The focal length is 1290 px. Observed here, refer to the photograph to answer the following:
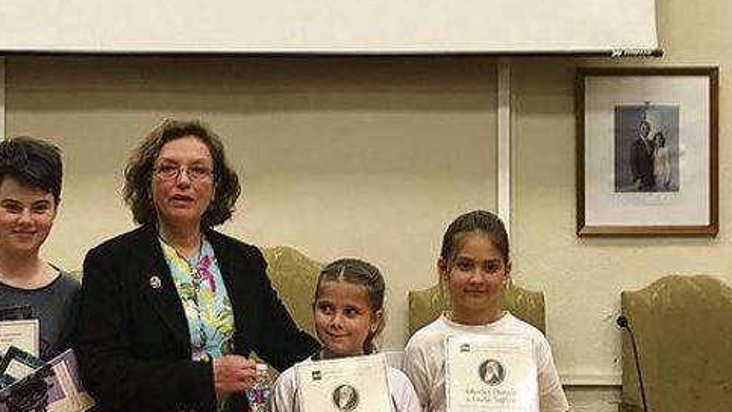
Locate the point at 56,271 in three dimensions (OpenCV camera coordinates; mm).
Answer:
(-731, 156, 3004)

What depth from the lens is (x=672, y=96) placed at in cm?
550

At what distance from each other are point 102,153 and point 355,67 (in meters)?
1.13

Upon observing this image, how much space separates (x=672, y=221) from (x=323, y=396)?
2882 millimetres

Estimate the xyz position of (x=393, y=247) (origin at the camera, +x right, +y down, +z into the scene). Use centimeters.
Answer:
(11, 18, 545)

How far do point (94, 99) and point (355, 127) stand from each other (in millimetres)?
1107

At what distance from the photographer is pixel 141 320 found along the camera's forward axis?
9.42 ft

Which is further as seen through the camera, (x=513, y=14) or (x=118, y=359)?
(x=513, y=14)

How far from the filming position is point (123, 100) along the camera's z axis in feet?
17.6

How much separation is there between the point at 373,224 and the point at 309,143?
0.44 meters

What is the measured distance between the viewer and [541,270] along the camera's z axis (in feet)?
18.0

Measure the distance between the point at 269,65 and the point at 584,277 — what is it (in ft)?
5.25

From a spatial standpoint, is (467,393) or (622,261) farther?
(622,261)

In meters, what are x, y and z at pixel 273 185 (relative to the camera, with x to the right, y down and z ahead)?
(-0.39, -0.09, 5.42)

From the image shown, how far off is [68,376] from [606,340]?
3132 millimetres

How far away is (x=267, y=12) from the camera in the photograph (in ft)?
17.0

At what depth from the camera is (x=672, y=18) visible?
5527 millimetres

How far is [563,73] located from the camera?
549 cm

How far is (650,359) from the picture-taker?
5.37 m

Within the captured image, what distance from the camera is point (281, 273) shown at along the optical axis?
5248 millimetres

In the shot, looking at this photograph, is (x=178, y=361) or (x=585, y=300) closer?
(x=178, y=361)
